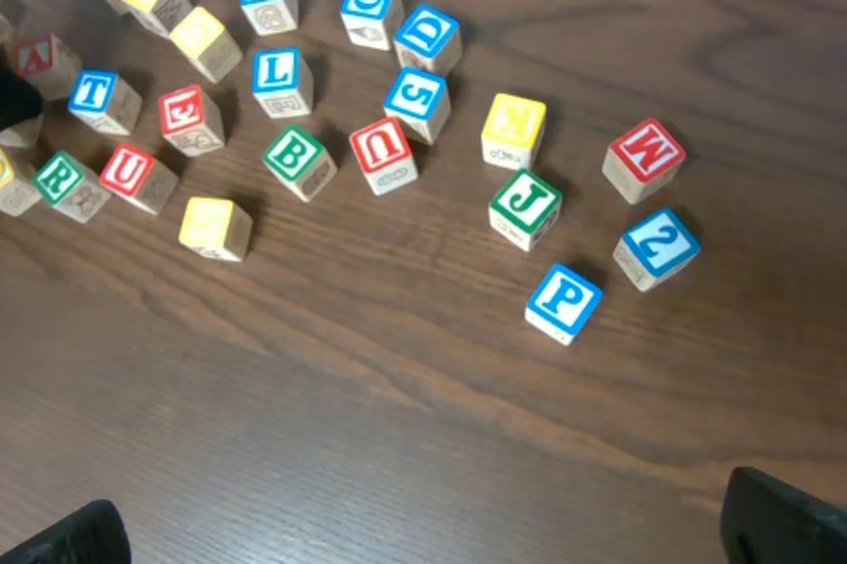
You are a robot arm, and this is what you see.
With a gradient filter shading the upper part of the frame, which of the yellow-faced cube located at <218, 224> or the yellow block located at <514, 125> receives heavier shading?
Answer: the yellow block
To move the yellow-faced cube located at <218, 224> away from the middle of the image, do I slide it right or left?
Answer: left
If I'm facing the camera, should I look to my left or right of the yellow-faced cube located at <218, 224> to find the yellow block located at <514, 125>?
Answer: left
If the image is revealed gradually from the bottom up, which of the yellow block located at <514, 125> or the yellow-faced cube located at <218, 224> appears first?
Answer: the yellow-faced cube
